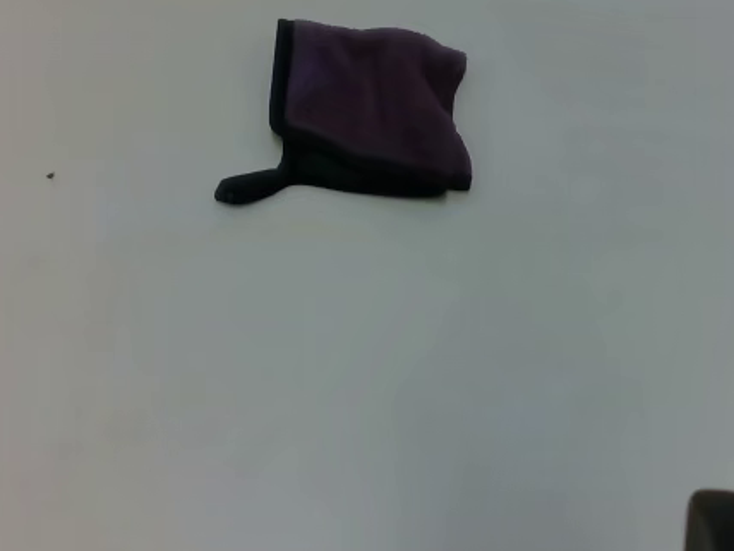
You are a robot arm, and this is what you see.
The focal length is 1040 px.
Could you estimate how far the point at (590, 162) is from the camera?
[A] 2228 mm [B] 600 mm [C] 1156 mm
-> B
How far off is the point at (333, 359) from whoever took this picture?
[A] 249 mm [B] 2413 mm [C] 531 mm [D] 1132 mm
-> C
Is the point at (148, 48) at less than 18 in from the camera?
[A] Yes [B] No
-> B
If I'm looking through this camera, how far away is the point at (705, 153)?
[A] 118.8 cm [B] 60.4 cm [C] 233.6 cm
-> B
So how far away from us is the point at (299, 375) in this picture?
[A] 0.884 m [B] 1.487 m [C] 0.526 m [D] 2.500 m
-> C
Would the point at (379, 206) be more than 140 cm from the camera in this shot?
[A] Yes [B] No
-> B
